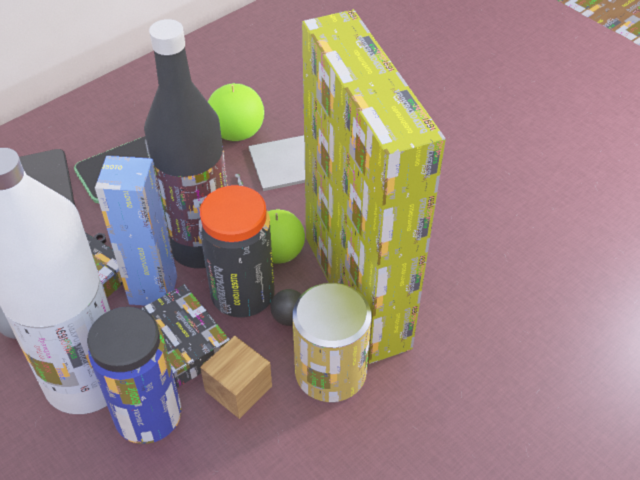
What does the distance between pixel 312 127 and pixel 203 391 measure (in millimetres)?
291

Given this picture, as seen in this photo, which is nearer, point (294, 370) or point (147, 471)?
point (147, 471)

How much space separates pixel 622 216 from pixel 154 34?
0.60 meters

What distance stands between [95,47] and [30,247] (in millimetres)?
768

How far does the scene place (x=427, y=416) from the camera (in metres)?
0.84

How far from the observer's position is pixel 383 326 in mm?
832

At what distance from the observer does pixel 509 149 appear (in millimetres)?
1088

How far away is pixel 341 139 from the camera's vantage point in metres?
0.74

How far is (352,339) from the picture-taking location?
76.9 centimetres

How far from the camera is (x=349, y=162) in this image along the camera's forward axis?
0.74 meters

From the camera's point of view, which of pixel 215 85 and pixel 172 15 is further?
pixel 172 15

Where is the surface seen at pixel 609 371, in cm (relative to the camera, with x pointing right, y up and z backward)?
(30.2, -13.7, -87.2)

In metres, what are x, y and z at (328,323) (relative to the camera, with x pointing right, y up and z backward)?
(0.008, -0.078, -0.778)

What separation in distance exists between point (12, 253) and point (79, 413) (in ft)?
0.80

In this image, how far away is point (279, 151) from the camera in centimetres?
107.7

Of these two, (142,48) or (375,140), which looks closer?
(375,140)

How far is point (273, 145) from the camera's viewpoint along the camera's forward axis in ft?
3.56

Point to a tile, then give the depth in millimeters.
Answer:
[279,162], 1064 millimeters
